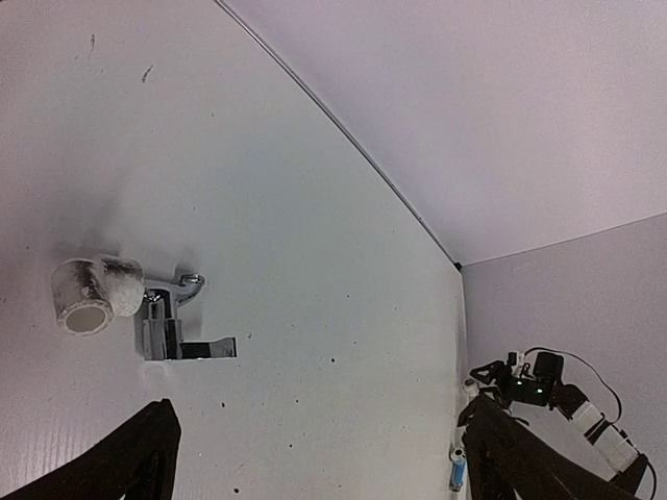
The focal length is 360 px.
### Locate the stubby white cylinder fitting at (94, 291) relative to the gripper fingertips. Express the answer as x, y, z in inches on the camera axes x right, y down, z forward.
(-4.9, -1.0, 2.7)

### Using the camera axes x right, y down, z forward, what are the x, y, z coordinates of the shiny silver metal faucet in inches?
(-4.4, 1.5, 9.0)

